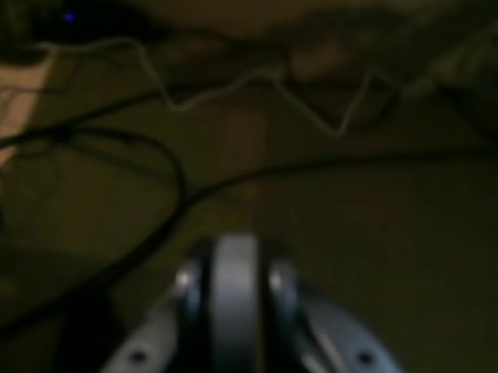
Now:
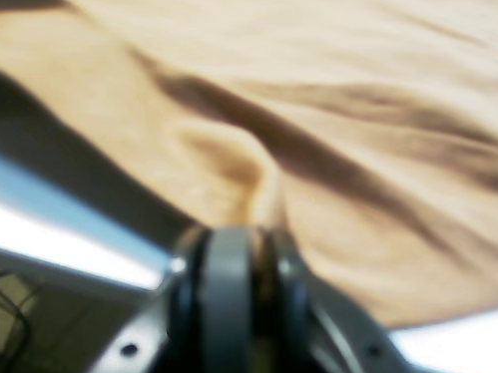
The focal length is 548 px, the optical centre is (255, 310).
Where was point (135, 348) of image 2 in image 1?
on the gripper
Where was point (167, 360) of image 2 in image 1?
on the gripper
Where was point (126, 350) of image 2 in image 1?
on the gripper
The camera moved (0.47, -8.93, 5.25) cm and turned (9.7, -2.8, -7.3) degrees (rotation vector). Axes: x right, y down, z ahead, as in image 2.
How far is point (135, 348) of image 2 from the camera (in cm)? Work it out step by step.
Same point in image 1: it moves with the camera, so can't triangulate
Estimated depth ≈ 8.4 cm
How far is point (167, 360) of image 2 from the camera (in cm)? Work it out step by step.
Same point in image 1: it moves with the camera, so can't triangulate
Estimated depth ≈ 8.6 cm
